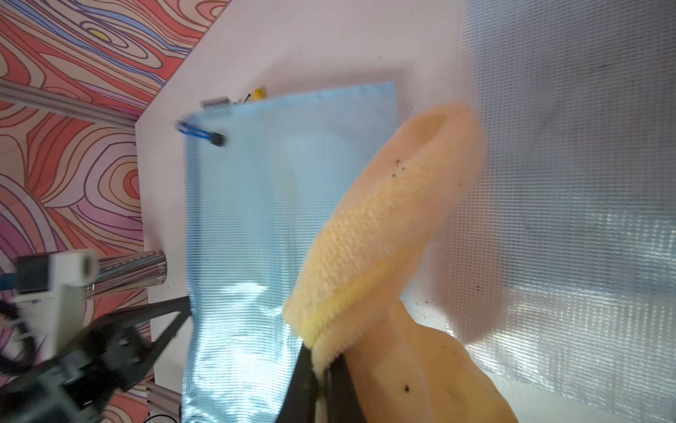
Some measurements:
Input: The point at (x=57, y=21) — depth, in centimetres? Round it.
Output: 46
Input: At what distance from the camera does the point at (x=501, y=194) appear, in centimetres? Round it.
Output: 21
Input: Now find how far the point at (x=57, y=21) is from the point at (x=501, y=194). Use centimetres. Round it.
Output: 79
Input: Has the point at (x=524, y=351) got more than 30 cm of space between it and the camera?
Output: No
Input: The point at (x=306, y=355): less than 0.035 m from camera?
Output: No
